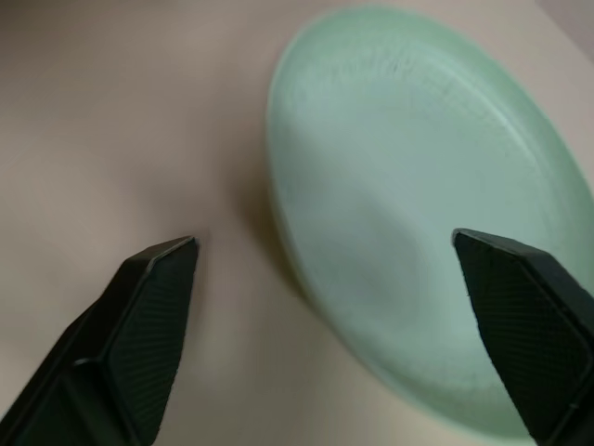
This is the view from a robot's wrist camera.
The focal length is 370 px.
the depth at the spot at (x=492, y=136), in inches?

8.4 in

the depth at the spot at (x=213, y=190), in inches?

5.0 in

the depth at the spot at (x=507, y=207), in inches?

7.9 in

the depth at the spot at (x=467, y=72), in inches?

8.4 in

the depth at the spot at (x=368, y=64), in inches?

7.1 in

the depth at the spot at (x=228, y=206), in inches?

5.0 in

